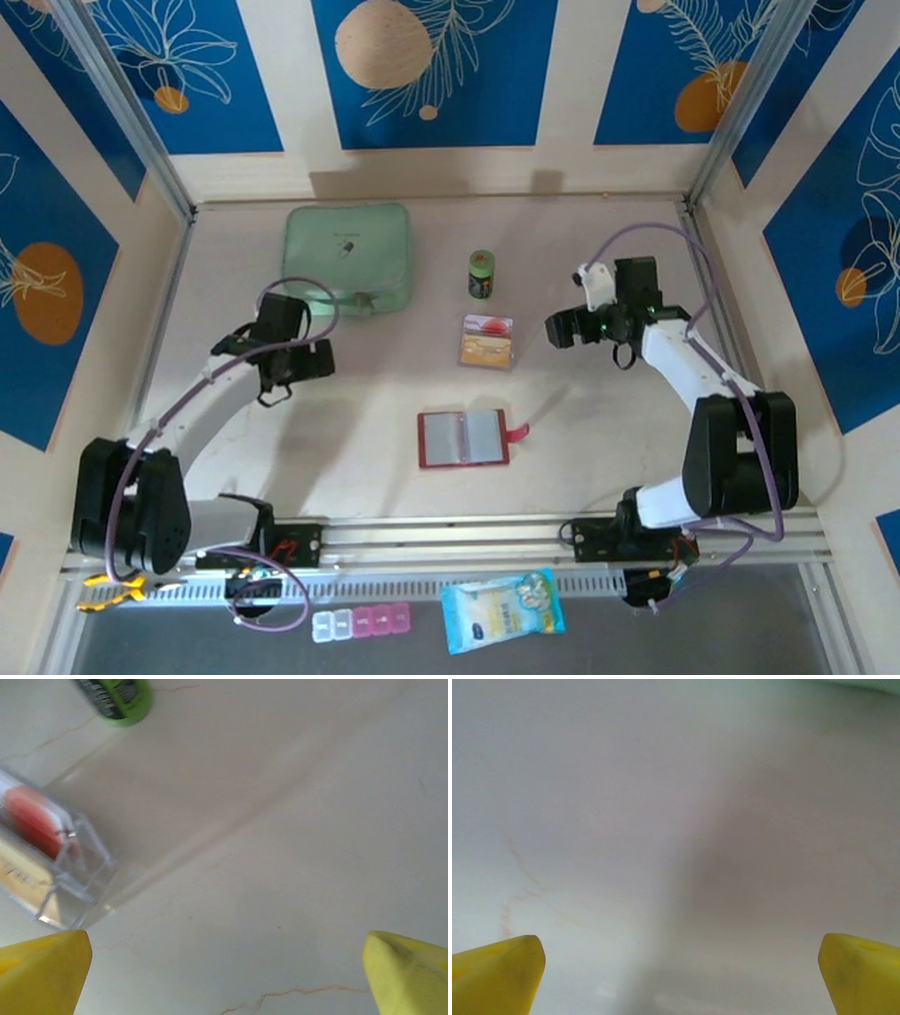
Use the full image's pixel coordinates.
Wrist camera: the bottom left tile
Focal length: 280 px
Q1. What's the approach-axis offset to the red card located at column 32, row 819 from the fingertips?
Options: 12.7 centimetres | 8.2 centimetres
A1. 8.2 centimetres

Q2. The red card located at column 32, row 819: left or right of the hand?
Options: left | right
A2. left

